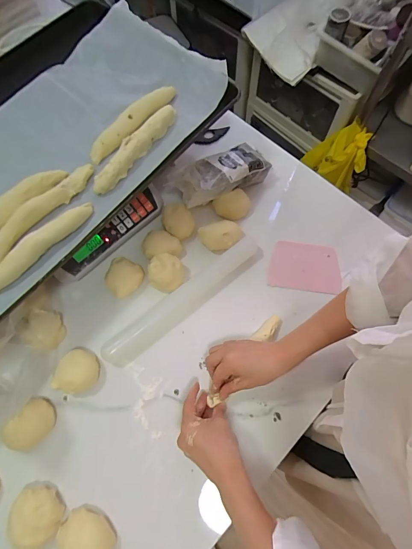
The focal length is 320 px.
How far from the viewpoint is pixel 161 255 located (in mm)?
555

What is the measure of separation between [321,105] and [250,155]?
2.769 feet

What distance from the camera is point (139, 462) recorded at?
1.561ft

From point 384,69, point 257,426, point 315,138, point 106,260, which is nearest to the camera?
point 257,426

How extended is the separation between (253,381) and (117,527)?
0.894ft

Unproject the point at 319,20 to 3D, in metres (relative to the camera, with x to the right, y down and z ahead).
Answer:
(0.394, -0.881, 1.114)

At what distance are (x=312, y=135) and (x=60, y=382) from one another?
4.304 feet

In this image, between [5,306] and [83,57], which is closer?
[5,306]

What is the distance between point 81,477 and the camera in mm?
465

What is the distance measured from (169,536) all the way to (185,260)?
41.4 centimetres

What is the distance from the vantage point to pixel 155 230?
0.591m

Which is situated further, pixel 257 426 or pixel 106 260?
pixel 106 260

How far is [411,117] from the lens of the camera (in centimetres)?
114.6

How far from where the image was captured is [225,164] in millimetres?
578

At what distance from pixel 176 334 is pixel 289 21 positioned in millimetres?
1164

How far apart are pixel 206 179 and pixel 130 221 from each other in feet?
0.516

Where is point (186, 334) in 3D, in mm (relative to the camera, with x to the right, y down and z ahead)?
(-33, 102, 541)

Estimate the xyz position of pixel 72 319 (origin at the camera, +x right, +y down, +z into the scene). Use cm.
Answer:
(-23.0, 7.7, 55.2)

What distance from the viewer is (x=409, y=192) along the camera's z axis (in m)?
1.348

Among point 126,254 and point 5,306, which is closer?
point 5,306

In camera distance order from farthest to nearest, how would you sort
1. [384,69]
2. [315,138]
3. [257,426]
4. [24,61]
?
[315,138], [384,69], [24,61], [257,426]

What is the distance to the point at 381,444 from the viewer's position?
286 mm

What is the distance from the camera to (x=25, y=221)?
18.92 inches
